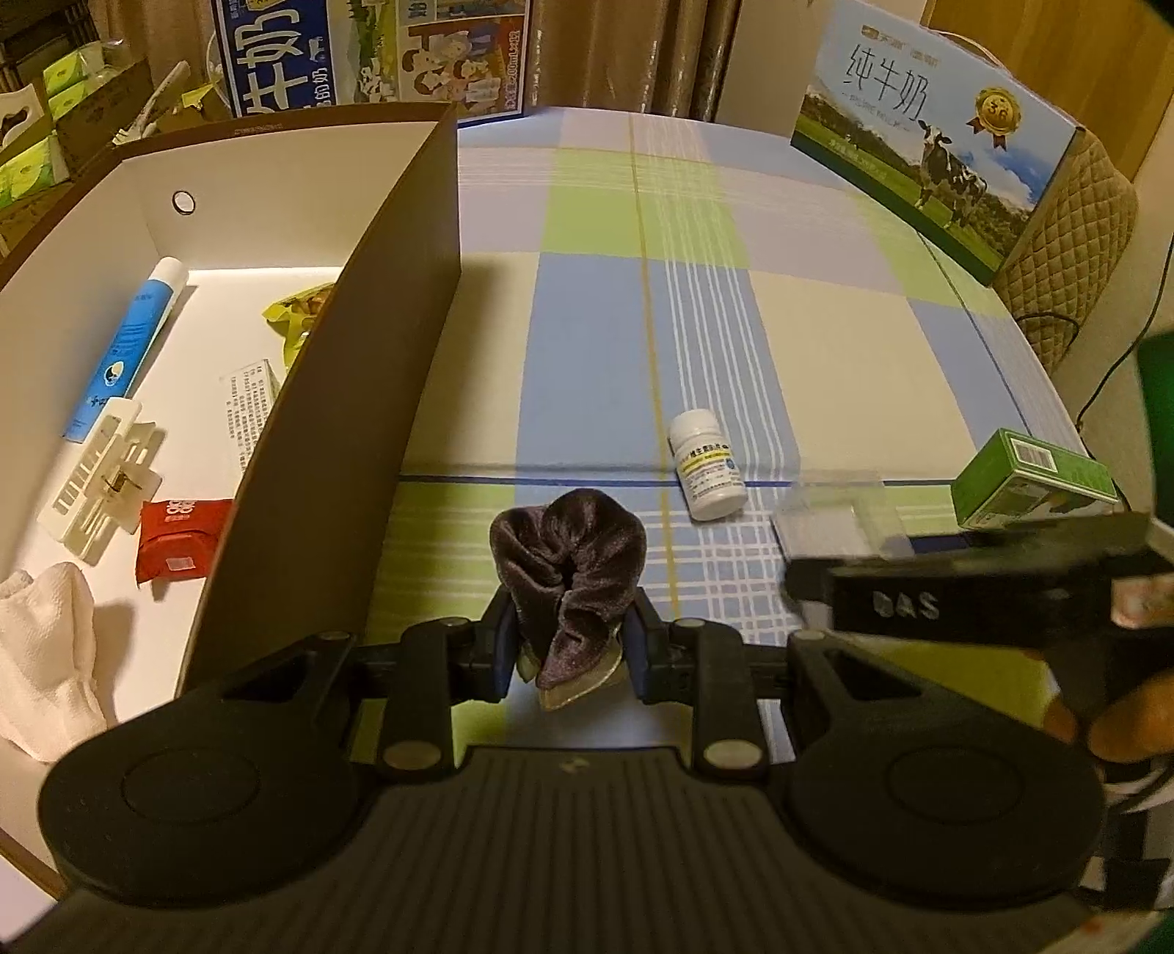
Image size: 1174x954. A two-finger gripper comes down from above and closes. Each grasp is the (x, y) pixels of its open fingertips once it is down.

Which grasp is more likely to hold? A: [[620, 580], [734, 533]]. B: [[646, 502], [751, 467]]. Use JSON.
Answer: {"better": "B", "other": "slips"}

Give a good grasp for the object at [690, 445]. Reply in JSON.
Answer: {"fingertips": [[649, 407], [756, 547]]}

